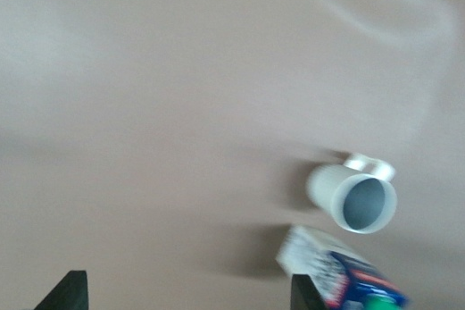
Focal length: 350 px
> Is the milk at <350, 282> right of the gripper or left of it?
That's right.
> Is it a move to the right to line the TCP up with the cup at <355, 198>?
Yep.
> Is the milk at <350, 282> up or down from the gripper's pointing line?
Move down.
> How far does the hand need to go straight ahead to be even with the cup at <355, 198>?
37.4 centimeters from the fingertips.
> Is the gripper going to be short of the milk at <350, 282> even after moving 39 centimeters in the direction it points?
Nope.
